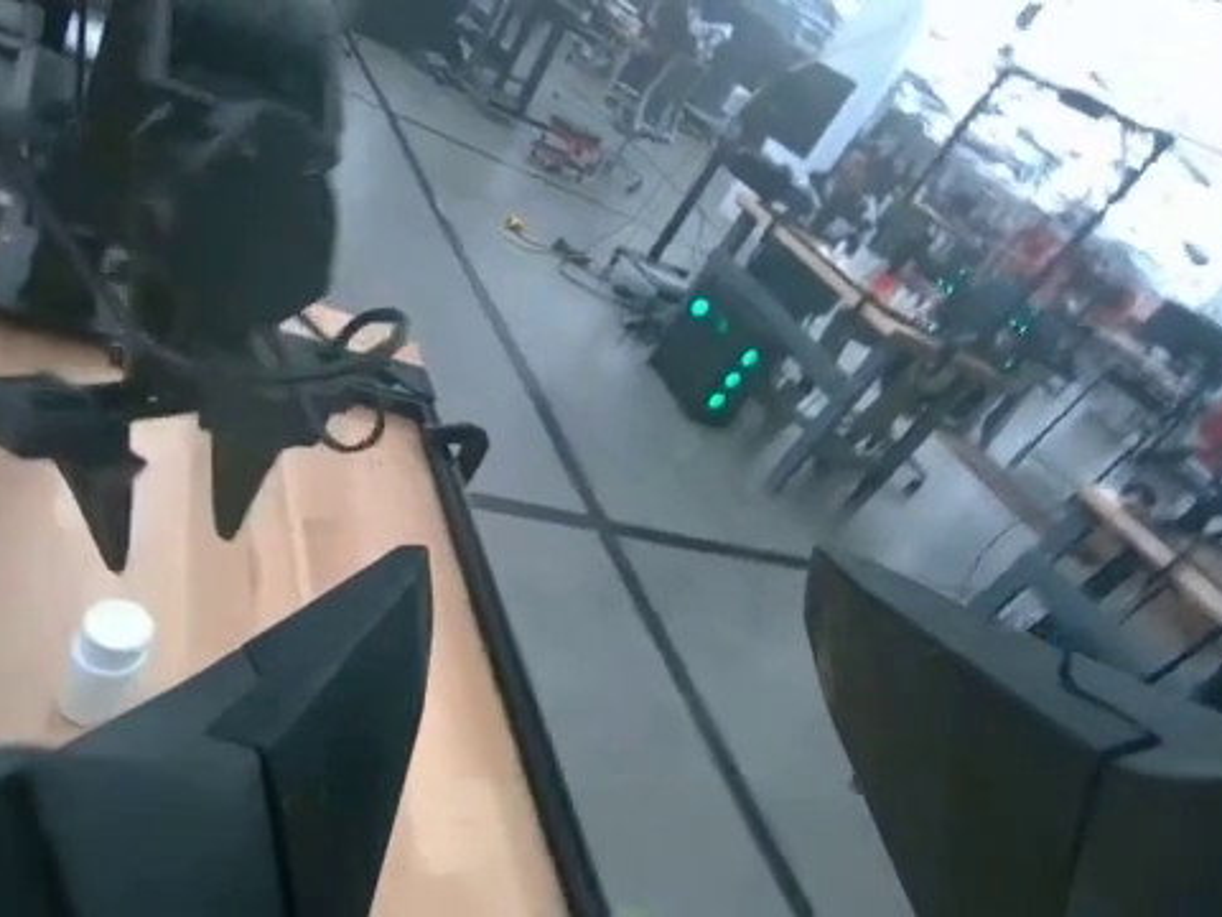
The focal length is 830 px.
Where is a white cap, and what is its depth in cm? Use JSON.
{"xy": [115, 625], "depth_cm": 46.3}
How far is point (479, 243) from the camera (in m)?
4.340
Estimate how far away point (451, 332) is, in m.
3.349
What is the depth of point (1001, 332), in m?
3.694
